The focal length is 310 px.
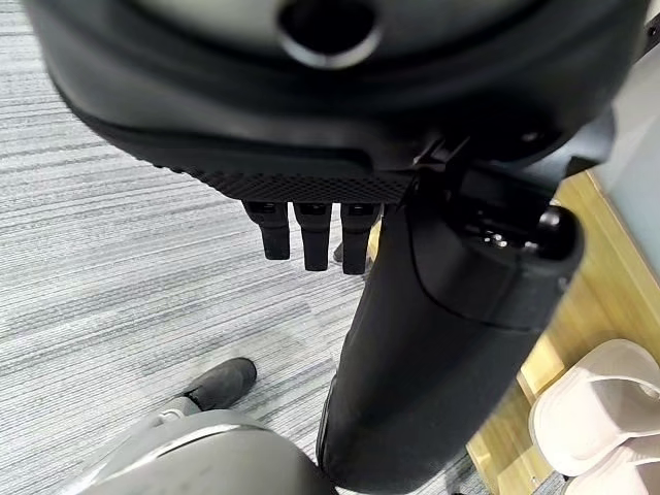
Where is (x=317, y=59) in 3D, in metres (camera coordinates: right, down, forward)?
(-0.004, -0.028, 0.044)

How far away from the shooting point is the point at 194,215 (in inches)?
22.28

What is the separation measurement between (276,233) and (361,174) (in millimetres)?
84

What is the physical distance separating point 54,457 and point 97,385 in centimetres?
10.5

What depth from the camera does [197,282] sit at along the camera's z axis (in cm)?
54.0

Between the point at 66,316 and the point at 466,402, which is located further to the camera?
the point at 66,316

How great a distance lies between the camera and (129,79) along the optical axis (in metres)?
0.047

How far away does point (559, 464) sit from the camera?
0.313 meters

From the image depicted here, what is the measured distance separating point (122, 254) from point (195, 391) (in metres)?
0.254

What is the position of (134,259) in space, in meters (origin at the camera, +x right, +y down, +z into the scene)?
(-0.350, 0.000, 0.519)

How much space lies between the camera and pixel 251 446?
0.090m

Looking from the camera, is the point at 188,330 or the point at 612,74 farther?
the point at 188,330

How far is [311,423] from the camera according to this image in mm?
544

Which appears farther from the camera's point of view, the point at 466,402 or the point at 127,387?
the point at 127,387

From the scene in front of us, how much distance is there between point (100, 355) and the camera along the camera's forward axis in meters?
0.475

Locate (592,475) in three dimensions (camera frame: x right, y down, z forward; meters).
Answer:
(0.239, 0.210, 0.300)

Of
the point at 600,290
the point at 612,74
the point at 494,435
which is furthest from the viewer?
the point at 494,435

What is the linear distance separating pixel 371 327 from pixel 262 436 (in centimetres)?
5.6

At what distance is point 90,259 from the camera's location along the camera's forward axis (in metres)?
0.499

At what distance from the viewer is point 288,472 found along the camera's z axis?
8.7 cm

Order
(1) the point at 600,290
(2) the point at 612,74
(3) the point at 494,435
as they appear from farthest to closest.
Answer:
(3) the point at 494,435, (1) the point at 600,290, (2) the point at 612,74

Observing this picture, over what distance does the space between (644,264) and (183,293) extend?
0.668 meters

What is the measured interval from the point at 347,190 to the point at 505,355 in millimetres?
48
